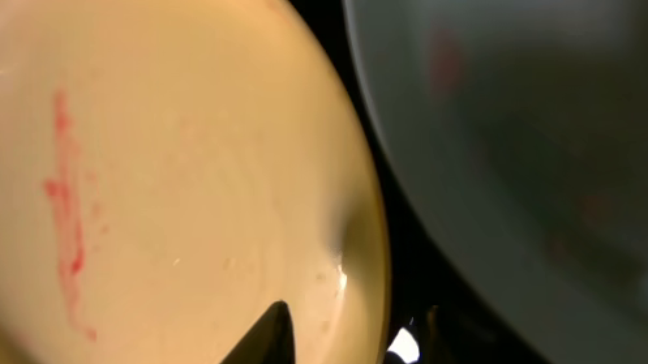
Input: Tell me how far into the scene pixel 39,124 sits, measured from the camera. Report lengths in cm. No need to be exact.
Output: 14 cm
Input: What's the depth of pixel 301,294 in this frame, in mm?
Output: 117 mm
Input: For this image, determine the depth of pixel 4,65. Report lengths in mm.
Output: 143 mm
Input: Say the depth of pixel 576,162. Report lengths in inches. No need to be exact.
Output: 3 in
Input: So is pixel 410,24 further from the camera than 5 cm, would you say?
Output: yes
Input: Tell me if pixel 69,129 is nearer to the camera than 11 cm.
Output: no
